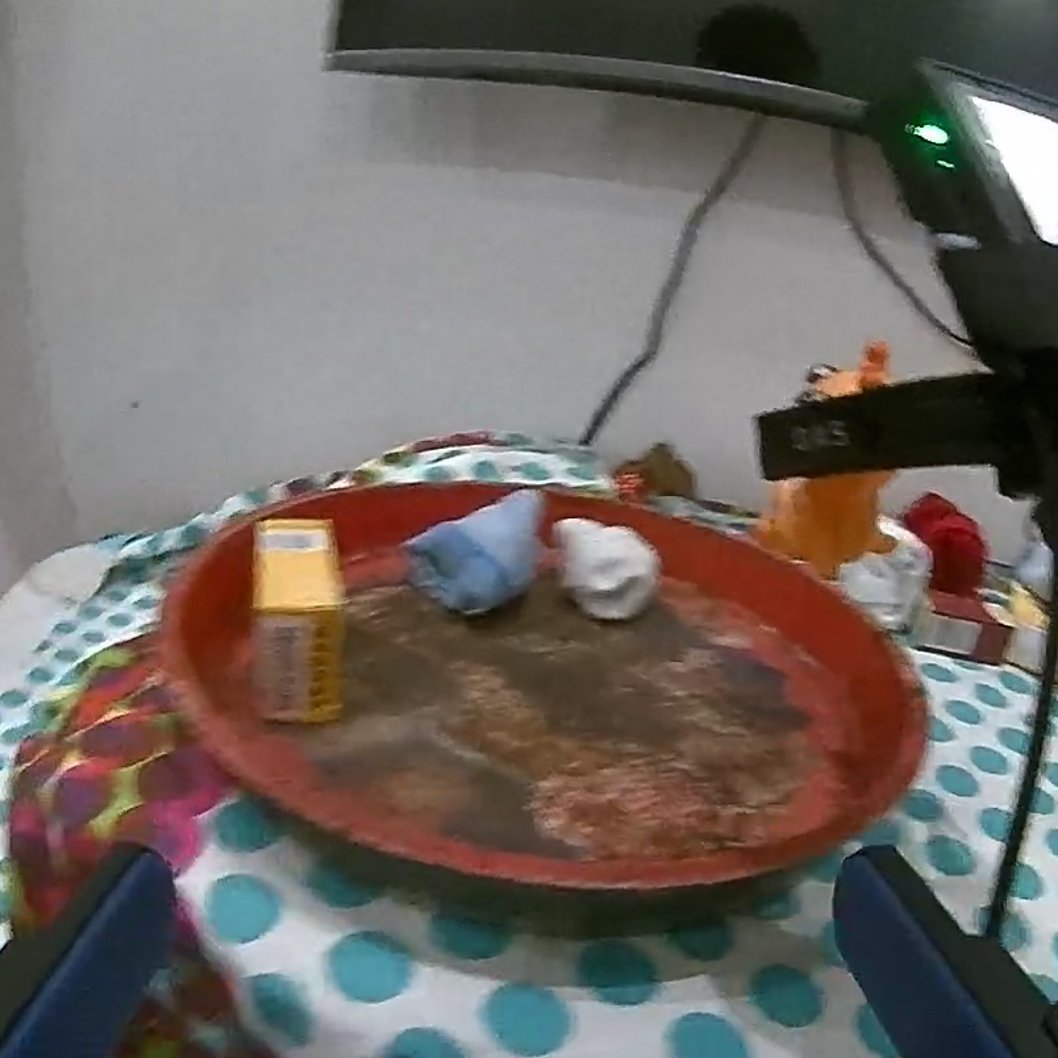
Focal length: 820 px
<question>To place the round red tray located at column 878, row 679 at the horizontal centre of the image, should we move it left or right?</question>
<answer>Left</answer>
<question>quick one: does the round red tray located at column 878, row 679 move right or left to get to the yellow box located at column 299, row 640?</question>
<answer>Left</answer>
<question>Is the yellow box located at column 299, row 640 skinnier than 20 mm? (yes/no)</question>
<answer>No</answer>
